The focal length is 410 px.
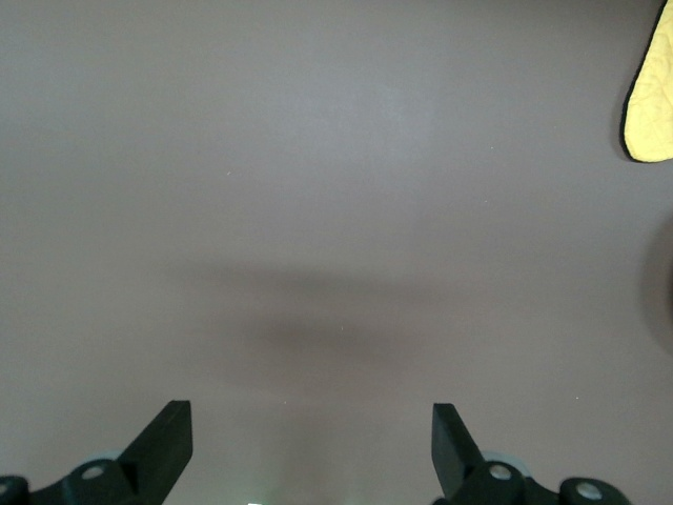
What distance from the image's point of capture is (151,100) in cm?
55.5

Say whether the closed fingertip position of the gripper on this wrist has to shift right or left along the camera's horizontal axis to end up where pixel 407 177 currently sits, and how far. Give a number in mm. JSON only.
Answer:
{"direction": "right", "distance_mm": 105}

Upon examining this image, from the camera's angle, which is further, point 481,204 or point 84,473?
point 481,204

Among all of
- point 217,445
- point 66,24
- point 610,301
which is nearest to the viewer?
point 66,24

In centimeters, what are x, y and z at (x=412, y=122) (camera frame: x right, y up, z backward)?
(10.0, 18.5, -55.9)

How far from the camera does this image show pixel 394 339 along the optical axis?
24.13 inches

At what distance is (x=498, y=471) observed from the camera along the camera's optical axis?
0.337ft

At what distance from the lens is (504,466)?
10.6cm

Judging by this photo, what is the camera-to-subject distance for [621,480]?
655mm

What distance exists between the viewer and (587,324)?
0.609 metres

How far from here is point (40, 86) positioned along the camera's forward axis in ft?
1.815

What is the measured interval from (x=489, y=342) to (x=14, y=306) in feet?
2.355

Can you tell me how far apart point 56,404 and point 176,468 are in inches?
25.75

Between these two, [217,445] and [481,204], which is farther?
[217,445]

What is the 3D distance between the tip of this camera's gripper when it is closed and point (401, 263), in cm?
44.3

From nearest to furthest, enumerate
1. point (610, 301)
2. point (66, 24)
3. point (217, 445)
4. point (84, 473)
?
point (84, 473) < point (66, 24) < point (610, 301) < point (217, 445)

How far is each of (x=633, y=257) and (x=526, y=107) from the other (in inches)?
10.69

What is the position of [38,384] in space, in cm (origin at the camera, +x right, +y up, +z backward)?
(-46.9, -19.8, -62.8)

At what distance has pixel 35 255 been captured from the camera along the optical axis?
59.3 cm

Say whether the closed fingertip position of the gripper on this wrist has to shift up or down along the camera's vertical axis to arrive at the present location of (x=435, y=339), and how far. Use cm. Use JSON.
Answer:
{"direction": "down", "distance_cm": 6.2}

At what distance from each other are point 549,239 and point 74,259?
695 mm

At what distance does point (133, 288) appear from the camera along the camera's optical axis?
601 millimetres

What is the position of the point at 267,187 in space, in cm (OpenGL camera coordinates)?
(-10.2, 9.7, -57.2)

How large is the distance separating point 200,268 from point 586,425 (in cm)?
64.5

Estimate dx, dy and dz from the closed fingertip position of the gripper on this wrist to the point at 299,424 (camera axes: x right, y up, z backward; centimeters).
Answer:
(-5.4, -20.1, -47.4)

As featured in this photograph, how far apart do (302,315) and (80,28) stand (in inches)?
19.36
